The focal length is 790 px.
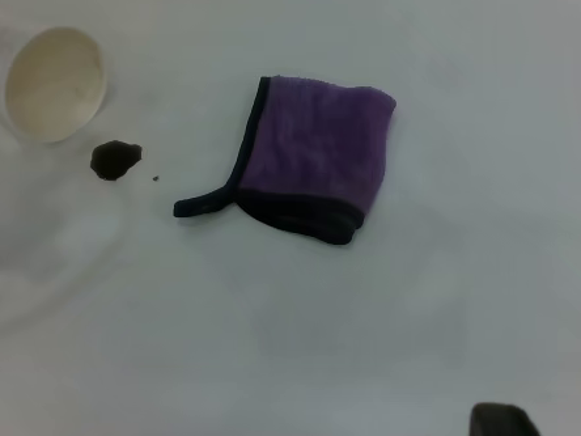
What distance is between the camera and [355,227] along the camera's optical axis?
1.824ft

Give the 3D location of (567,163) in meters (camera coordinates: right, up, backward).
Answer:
(0.201, 0.040, -0.581)

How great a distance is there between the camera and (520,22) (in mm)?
658

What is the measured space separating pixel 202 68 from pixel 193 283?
19.9 cm

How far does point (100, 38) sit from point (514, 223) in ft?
1.242

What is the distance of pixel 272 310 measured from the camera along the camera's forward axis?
535 millimetres

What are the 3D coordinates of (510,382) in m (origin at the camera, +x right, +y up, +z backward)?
(0.138, -0.103, -0.495)

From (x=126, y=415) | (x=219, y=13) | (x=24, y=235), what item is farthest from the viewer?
(x=219, y=13)

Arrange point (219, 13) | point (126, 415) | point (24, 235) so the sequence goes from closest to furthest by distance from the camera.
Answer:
point (126, 415)
point (24, 235)
point (219, 13)

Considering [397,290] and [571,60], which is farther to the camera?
[571,60]

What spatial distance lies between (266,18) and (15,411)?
374 millimetres

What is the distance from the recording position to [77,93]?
0.638m

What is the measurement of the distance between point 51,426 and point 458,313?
27.2 cm

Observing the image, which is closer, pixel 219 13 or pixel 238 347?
pixel 238 347

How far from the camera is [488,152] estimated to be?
0.591 metres

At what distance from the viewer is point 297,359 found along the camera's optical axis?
515 mm

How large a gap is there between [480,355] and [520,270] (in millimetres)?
69

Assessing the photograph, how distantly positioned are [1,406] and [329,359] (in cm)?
21.3

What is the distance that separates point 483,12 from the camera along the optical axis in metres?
0.668

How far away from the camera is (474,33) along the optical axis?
2.153 feet

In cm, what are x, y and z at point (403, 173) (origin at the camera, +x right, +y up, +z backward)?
(8.4, 3.3, -58.8)

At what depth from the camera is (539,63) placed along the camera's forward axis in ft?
2.078

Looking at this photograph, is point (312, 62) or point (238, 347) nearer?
point (238, 347)
